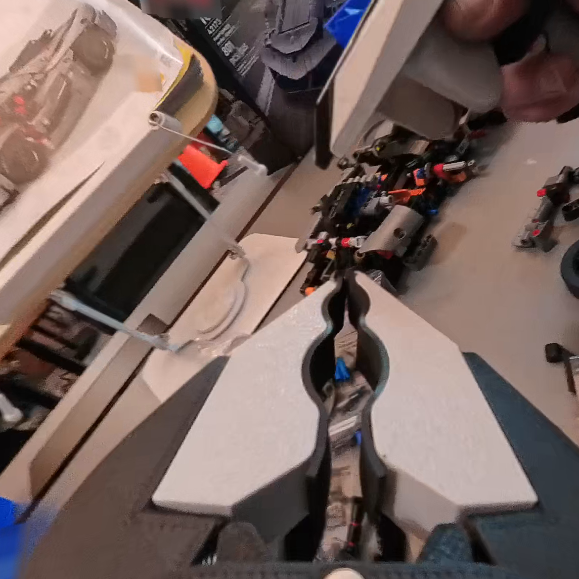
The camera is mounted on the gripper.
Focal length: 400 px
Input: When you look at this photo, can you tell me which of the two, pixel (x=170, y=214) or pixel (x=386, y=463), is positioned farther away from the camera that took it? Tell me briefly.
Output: Pixel (x=170, y=214), I'd say.
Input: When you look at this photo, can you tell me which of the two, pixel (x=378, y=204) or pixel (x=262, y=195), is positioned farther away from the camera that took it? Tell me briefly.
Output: Pixel (x=262, y=195), I'd say.
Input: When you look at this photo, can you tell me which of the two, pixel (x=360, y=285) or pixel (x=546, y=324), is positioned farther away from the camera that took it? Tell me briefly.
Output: Pixel (x=546, y=324), I'd say.
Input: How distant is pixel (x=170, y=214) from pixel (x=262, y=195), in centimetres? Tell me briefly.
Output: 89.3 centimetres or so.
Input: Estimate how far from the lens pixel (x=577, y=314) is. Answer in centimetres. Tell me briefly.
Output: Around 19.4 centimetres.
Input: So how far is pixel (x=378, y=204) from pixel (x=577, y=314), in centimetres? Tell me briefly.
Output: Roughly 15.8 centimetres.
